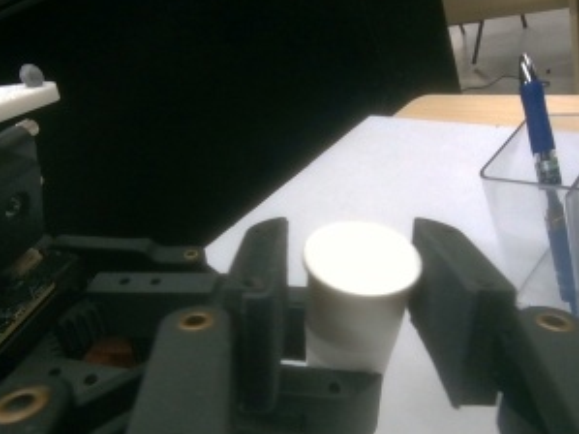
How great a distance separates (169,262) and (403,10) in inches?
51.25

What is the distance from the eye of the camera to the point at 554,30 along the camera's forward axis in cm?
203.0

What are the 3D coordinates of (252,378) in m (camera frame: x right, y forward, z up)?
(-0.007, 0.079, -0.030)

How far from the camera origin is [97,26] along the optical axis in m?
0.801

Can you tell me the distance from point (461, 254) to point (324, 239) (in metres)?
0.029

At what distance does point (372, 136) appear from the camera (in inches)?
21.07

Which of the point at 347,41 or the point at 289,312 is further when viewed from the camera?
the point at 347,41

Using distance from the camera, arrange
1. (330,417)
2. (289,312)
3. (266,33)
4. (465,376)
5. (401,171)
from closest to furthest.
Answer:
(465,376)
(330,417)
(289,312)
(401,171)
(266,33)

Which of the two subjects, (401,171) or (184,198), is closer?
(401,171)

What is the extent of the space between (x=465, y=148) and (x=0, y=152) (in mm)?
402

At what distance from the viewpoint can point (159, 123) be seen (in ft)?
2.975

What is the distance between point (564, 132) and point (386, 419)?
0.190 metres

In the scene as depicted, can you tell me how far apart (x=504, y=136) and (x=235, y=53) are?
0.739 metres

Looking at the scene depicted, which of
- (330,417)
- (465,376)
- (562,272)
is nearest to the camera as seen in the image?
(465,376)

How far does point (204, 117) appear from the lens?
967 millimetres

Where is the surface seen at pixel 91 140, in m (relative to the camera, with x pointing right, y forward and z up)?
(-0.377, 0.826, 0.146)

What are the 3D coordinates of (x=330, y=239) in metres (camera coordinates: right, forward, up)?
(0.010, 0.098, -0.005)

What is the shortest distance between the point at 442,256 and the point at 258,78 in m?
1.029

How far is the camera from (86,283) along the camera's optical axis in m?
0.141

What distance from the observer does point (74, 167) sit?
81.6 centimetres

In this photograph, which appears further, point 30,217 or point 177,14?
point 177,14

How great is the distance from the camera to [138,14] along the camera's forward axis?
33.18 inches

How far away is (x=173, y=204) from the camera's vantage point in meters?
0.958
